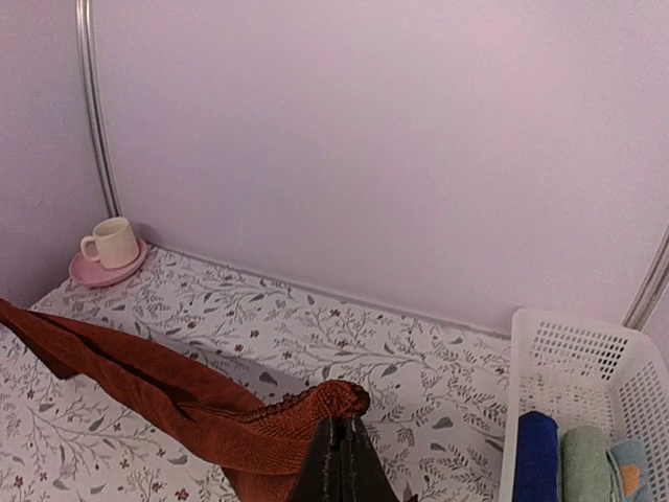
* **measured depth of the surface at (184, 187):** 700 millimetres
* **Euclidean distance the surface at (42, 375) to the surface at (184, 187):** 470 millimetres
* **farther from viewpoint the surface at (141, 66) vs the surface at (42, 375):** the surface at (141, 66)
